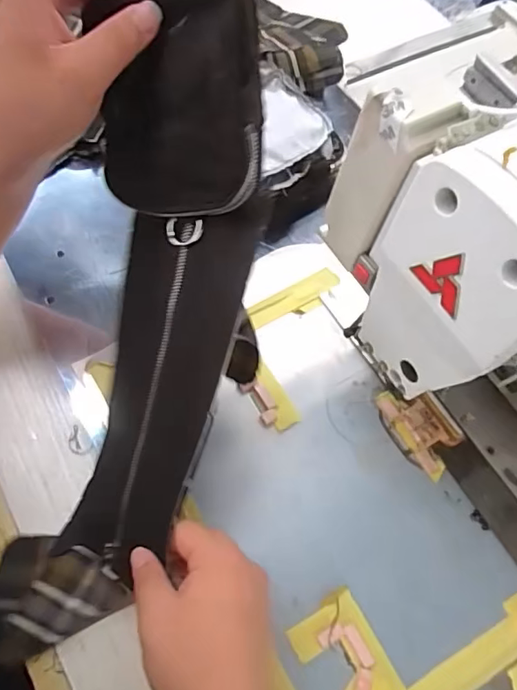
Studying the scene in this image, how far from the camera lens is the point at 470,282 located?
0.281m

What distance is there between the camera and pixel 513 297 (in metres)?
0.263

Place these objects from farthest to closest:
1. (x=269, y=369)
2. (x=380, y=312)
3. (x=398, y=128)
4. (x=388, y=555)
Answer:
1. (x=269, y=369)
2. (x=388, y=555)
3. (x=380, y=312)
4. (x=398, y=128)

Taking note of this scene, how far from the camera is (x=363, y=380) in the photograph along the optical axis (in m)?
0.489

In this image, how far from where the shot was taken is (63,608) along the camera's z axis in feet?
1.264

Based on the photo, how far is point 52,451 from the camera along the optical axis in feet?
1.471

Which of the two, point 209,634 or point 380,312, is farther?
point 380,312

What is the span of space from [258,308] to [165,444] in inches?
6.58

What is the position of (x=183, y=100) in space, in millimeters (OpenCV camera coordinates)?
(-46, -146, 312)

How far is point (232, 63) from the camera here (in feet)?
0.989

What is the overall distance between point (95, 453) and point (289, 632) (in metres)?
0.214

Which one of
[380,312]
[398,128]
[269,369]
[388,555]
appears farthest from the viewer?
[269,369]

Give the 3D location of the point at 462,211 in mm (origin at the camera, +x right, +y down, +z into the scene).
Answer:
(101, -66, 269)

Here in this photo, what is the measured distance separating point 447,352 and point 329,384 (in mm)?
175

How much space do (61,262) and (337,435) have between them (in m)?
0.317

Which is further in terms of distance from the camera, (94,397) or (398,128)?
(94,397)

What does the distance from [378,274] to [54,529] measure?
12.80 inches

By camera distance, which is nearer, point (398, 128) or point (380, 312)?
point (398, 128)

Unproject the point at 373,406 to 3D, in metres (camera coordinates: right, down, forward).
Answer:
(0.103, 0.056, 0.478)

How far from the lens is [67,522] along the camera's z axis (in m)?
0.419

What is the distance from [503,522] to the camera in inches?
17.48

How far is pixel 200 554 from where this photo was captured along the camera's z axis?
32.6 centimetres

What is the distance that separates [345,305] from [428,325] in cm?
20.8
